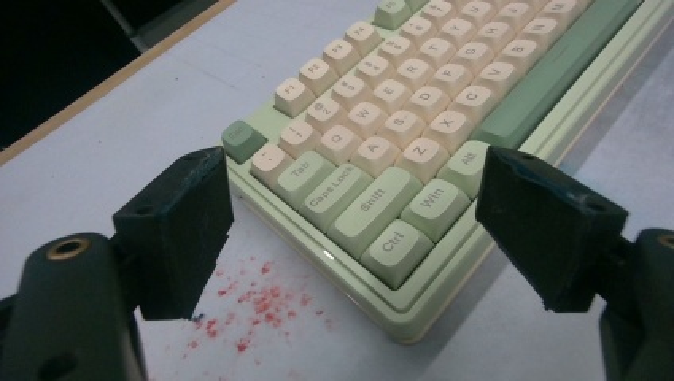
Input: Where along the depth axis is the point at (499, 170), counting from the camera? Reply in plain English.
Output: 3.7 inches or so.
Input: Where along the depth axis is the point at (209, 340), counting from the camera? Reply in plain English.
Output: 6.1 inches or so.
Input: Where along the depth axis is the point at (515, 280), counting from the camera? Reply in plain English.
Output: 5.2 inches or so.
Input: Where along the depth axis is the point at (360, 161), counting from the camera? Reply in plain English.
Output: 6.1 inches or so.
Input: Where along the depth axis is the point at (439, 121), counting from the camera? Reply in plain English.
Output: 6.0 inches or so.
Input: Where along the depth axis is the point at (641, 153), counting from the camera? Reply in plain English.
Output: 5.8 inches or so.
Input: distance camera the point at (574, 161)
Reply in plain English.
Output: Its depth is about 6.0 inches.
